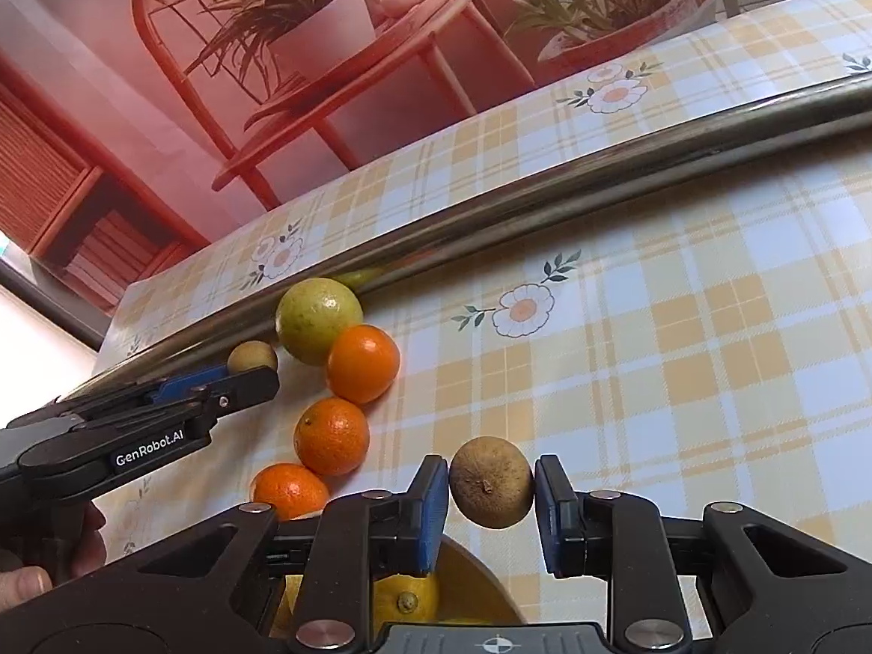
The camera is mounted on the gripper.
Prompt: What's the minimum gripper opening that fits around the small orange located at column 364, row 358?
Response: Approx. 3.4 cm

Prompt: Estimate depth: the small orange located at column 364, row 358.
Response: Approx. 25.6 cm

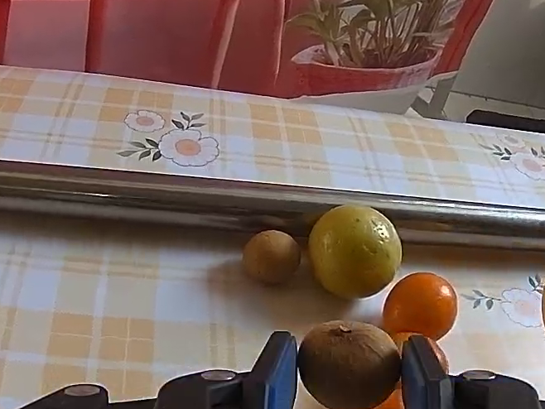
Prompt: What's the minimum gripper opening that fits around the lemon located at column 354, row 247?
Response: Approx. 4.6 cm

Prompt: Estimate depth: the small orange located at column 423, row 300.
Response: Approx. 29.4 cm

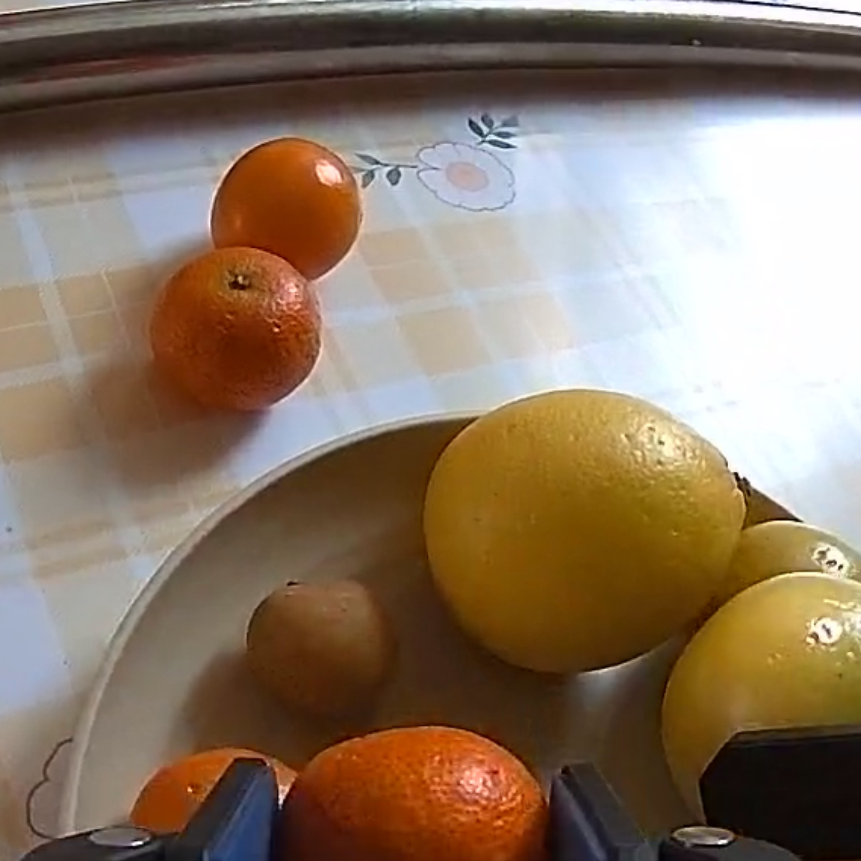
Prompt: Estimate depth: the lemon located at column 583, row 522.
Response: Approx. 20.2 cm

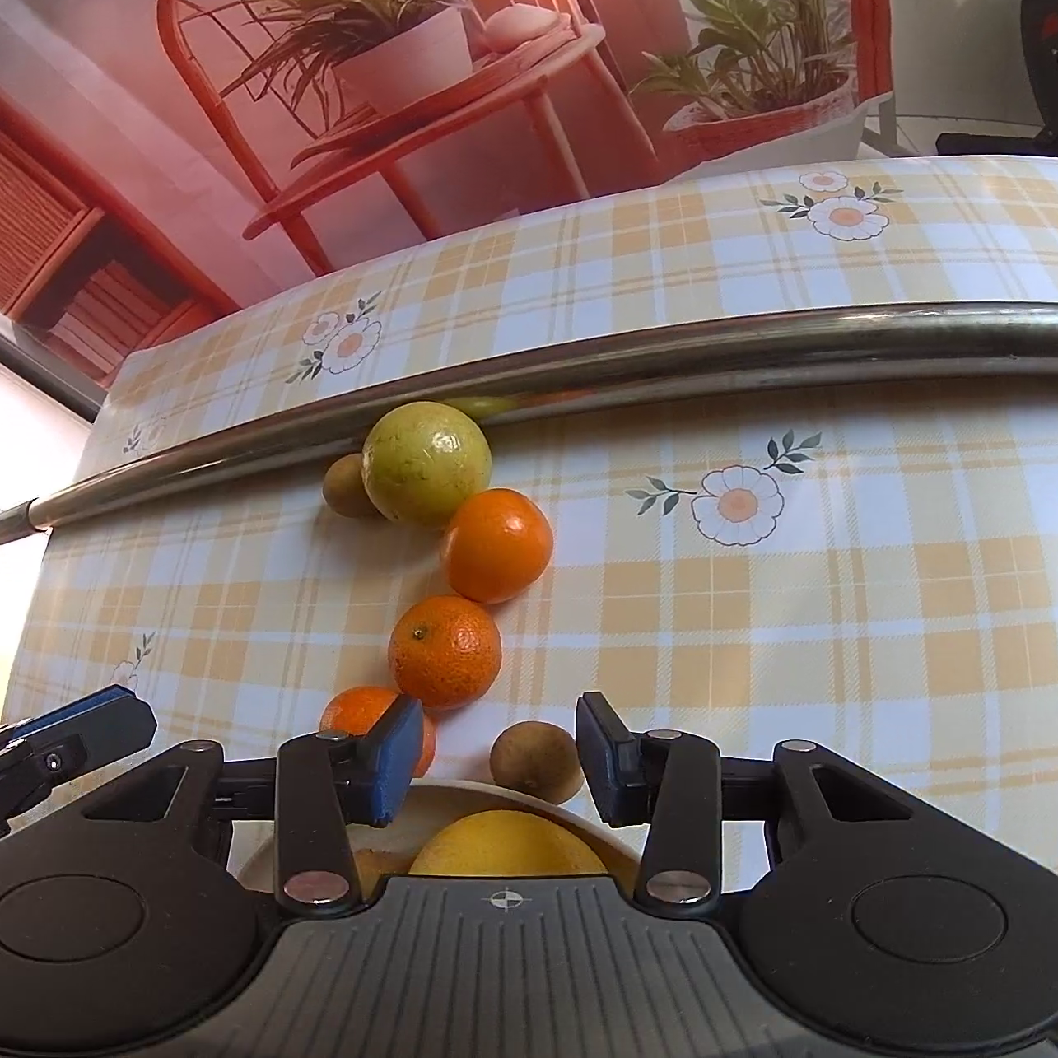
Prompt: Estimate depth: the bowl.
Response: Approx. 16.9 cm

